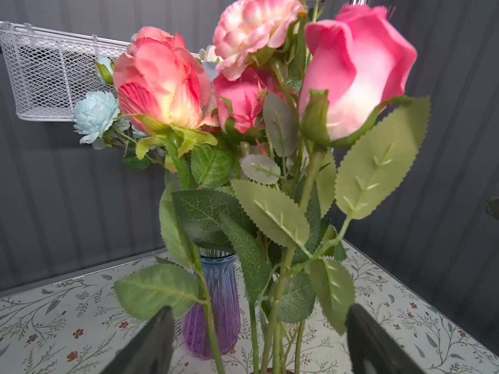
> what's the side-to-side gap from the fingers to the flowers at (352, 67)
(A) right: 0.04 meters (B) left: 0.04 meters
A
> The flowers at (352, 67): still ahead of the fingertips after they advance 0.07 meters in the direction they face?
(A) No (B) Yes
A
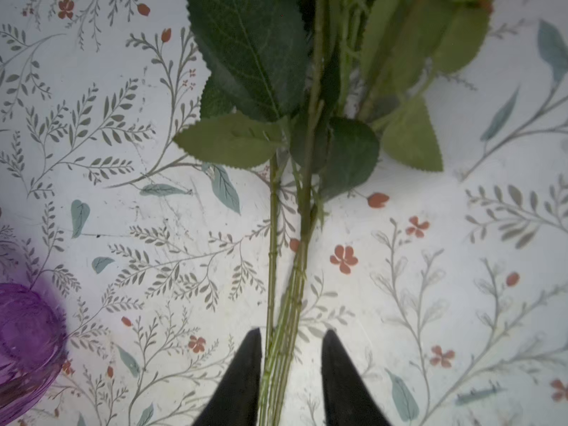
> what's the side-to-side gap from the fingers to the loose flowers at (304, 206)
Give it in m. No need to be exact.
Right: 0.01 meters
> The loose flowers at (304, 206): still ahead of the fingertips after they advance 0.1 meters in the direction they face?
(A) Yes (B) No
B
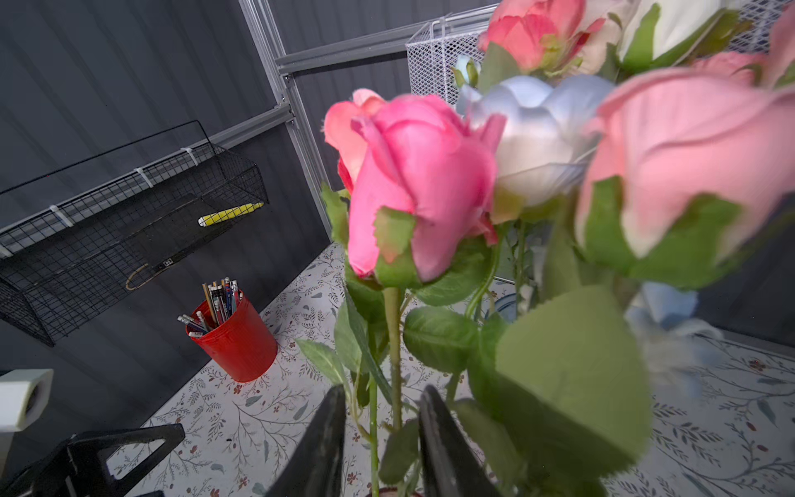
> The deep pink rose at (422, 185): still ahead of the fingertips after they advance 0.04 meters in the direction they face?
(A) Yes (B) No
B
